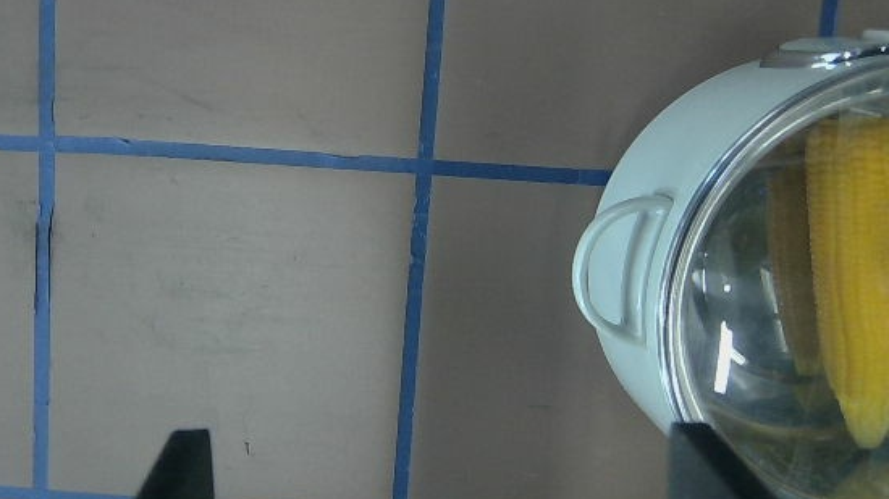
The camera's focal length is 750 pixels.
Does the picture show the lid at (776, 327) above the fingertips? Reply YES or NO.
YES.
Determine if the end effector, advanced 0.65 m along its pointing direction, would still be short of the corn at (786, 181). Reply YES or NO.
NO
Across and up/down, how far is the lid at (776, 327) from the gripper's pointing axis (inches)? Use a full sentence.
To line the gripper up with the lid at (776, 327) in its own frame, it should move 8.6 in right and 2.3 in down.
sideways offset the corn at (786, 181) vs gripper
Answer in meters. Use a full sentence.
To line the gripper up with the corn at (786, 181), it needs to move 0.219 m right.
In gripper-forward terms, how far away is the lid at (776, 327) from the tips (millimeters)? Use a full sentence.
The along-axis distance from the fingertips to the lid at (776, 327) works out to 267 mm.
